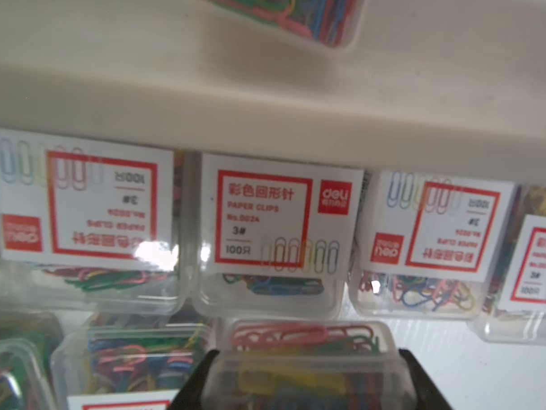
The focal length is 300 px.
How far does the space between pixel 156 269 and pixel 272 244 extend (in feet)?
0.12

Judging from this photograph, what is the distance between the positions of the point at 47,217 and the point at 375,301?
105mm

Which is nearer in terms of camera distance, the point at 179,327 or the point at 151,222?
the point at 151,222

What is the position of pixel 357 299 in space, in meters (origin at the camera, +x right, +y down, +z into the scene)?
(0.031, 0.032, 0.107)

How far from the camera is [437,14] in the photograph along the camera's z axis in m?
0.09

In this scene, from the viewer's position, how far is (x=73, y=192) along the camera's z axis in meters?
0.09

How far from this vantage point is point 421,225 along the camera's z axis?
0.311ft

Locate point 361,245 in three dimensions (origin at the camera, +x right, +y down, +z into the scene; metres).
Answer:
(0.030, 0.012, 0.097)

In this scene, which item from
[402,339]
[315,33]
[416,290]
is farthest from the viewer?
[402,339]

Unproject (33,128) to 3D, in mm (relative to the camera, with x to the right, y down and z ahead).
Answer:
(-63, -19, 89)

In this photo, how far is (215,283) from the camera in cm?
10.5

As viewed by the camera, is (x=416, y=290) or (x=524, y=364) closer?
(x=416, y=290)

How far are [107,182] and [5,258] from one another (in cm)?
3.9

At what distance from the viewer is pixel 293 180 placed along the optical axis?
90mm

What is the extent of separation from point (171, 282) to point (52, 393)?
0.196ft

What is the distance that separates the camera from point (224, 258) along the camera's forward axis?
0.10 metres

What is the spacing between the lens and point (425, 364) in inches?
5.45

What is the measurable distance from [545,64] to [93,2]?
15.1cm

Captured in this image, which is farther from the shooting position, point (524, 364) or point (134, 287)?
point (524, 364)

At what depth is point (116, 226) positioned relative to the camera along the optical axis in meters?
0.09

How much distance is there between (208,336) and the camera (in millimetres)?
123

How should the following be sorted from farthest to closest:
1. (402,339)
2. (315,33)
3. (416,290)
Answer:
(402,339) > (416,290) > (315,33)

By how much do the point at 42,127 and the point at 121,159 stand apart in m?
0.02
